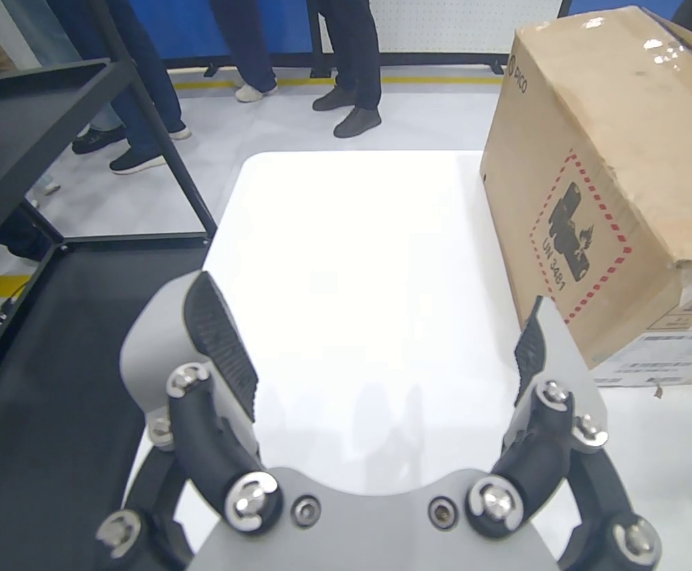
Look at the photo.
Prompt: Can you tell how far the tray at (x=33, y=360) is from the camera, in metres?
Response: Roughly 0.583 metres from the viewpoint.

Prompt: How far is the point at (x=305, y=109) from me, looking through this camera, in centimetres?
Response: Roughly 184.7 centimetres.

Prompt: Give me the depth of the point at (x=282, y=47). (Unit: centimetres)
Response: Roughly 195.7 centimetres.

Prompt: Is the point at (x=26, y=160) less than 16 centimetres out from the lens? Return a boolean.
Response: False

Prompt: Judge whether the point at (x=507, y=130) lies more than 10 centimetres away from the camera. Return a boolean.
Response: True

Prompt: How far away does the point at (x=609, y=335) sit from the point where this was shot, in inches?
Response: Around 7.0 inches.

